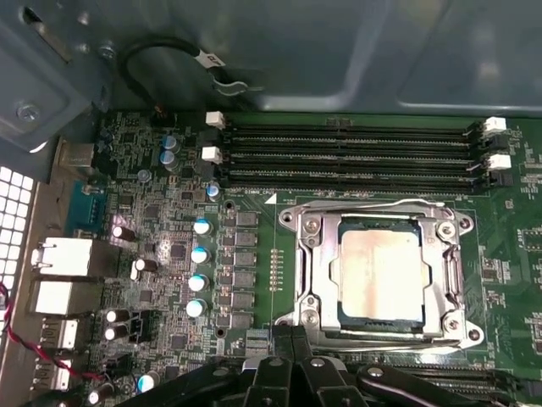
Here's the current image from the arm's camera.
What is the depth value of the cpu at (x=379, y=274)? roughly 0.166 m
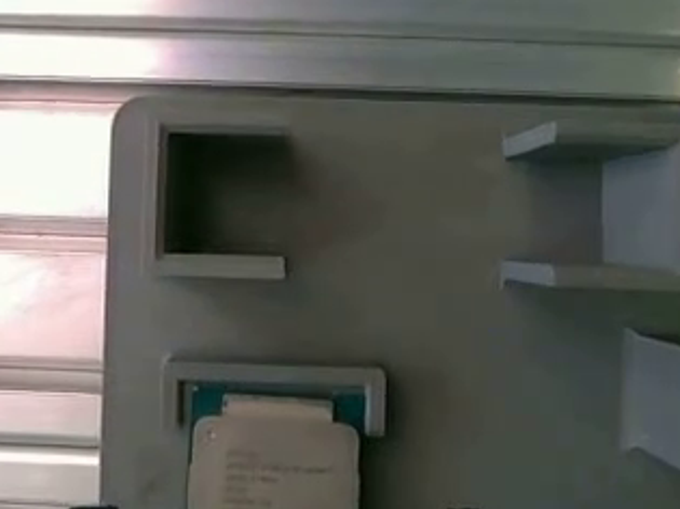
What is the depth value of the grey plastic fixture at (x=512, y=365)? roughly 0.243 m
